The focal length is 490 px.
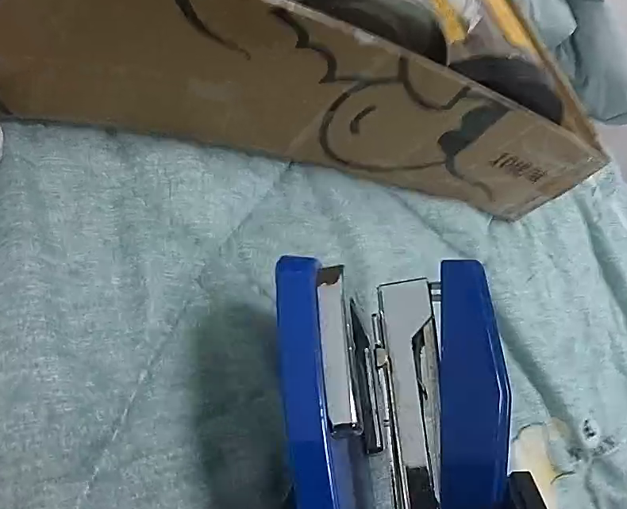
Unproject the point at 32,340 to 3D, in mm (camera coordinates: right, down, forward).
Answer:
(-77, 18, 116)

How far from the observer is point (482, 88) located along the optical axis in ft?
0.61

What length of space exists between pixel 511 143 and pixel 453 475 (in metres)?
0.18

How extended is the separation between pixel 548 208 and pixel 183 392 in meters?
0.31

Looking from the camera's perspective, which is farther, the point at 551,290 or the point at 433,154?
the point at 551,290

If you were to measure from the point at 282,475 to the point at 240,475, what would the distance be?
0.046 ft

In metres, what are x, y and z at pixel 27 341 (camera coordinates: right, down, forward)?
(-0.079, 0.018, 0.115)

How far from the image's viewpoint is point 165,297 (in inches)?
5.71

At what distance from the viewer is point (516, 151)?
0.751 feet

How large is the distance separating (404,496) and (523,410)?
0.14m

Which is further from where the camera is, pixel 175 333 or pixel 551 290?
pixel 551 290

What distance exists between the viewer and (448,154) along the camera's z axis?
22.5 centimetres

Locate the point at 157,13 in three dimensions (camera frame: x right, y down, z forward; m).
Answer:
(-0.048, -0.071, 0.125)

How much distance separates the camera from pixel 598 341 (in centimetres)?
29.8

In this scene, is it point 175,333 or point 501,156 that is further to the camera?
point 501,156

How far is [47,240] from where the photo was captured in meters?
0.13

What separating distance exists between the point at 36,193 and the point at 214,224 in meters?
0.06

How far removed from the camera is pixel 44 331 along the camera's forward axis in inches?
4.71

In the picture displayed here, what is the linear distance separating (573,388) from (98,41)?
281mm

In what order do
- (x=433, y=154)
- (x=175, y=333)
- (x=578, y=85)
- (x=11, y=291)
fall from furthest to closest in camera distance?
(x=578, y=85) > (x=433, y=154) > (x=175, y=333) > (x=11, y=291)

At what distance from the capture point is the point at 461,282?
0.11 meters

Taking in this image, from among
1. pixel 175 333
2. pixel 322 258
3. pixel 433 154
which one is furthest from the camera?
pixel 433 154

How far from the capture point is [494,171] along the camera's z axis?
0.25m
